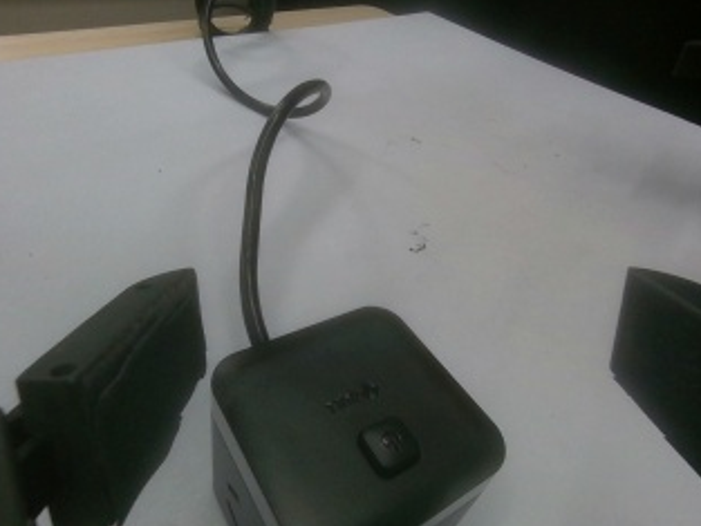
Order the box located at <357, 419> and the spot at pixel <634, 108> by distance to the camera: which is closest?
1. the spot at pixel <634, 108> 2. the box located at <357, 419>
2
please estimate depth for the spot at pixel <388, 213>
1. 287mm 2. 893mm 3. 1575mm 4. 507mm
1
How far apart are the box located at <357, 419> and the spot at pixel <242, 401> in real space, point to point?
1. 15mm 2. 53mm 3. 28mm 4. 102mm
3
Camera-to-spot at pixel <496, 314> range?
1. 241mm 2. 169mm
1
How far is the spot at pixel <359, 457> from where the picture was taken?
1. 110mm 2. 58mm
1
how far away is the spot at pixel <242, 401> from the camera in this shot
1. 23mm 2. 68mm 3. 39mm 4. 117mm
4
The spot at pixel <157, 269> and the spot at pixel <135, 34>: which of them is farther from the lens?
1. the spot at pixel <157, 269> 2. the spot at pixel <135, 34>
2
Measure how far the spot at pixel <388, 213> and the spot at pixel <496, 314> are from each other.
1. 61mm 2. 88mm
2
